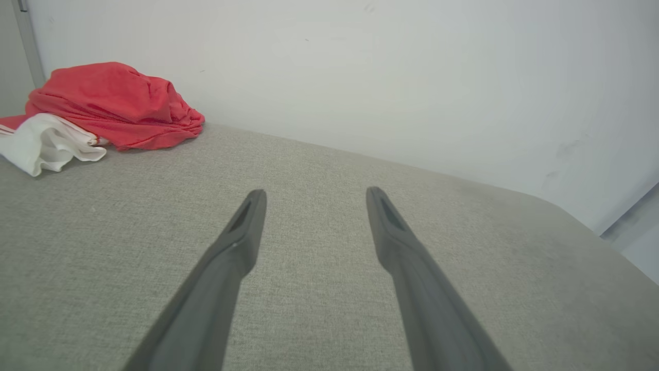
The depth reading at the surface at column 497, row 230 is 37.0 centimetres.
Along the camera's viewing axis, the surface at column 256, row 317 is 18.3 centimetres out.
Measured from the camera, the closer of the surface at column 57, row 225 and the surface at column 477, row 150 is the surface at column 57, row 225.
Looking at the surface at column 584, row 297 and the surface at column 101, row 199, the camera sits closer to the surface at column 101, row 199.
